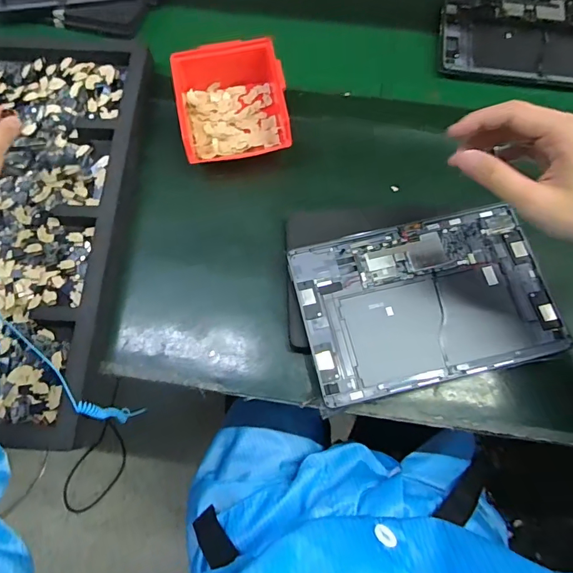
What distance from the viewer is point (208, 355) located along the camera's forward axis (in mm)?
463

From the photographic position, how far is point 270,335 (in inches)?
18.39

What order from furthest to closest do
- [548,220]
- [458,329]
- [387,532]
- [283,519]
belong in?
[283,519]
[458,329]
[387,532]
[548,220]

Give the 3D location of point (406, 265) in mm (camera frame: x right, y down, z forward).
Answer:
(128, -23, 463)

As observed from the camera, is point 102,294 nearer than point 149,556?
Yes

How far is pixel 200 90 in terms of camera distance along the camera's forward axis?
547 millimetres

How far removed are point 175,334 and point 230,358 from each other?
0.224ft

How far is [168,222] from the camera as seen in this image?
516mm

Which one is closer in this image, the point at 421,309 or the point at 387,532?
the point at 387,532

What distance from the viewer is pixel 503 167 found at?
326 mm

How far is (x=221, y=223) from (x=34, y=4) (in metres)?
0.435

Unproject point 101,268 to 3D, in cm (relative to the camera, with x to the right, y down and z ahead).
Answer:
(-19.5, -1.9, 45.4)

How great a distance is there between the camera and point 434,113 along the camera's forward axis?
560 millimetres

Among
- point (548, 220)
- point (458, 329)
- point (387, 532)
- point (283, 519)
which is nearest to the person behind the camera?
point (548, 220)

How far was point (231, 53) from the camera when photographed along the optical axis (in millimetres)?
516

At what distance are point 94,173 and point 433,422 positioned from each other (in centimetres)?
46.7

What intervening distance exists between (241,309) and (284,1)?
30.44 inches

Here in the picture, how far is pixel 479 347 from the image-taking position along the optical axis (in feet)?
1.430

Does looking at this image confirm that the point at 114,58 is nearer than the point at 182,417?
Yes

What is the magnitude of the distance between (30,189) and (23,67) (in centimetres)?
17.7

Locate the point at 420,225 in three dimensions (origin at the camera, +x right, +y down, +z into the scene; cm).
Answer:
(14.7, -6.7, 47.7)

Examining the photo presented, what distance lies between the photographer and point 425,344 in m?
0.439

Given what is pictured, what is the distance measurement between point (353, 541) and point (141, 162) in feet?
1.525
